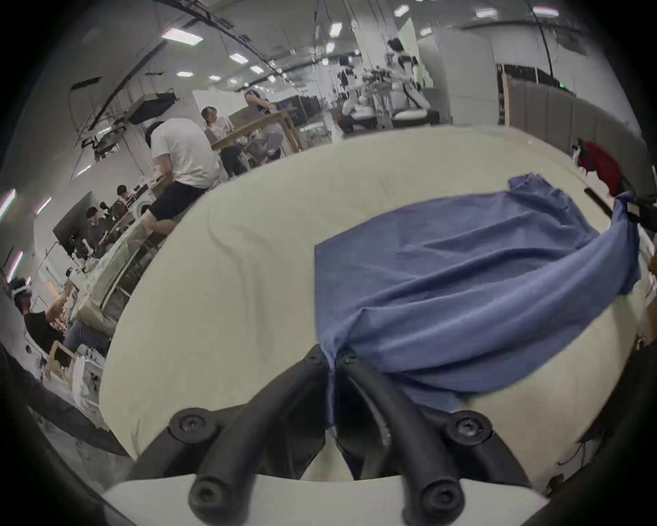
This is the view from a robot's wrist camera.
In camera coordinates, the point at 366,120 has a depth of 276.5 cm.
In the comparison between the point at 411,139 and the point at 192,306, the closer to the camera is the point at 192,306.
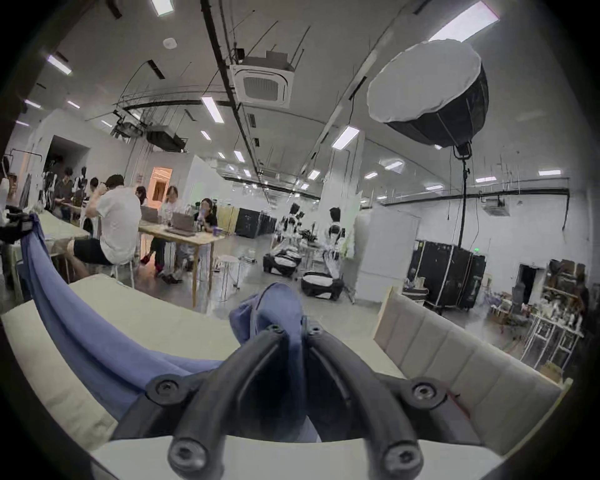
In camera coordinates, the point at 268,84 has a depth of 211.8 cm.
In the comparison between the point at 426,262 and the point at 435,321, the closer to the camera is the point at 435,321.
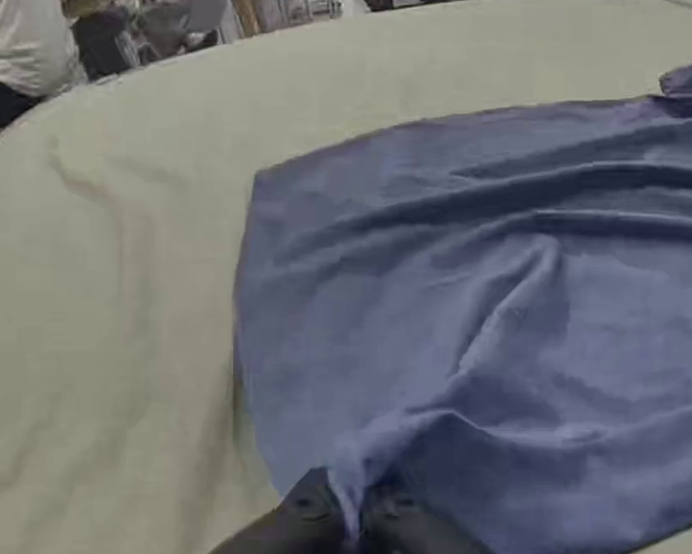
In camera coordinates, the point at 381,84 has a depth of 58.9 cm.
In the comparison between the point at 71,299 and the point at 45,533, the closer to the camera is the point at 45,533.
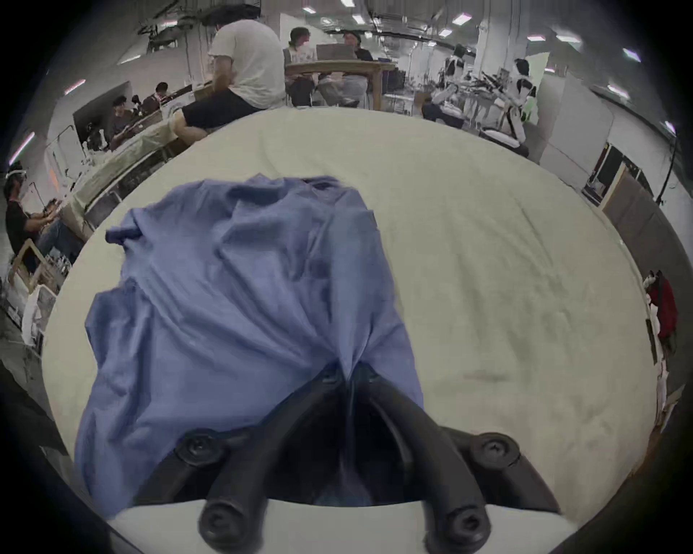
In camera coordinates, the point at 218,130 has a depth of 54.4 cm.
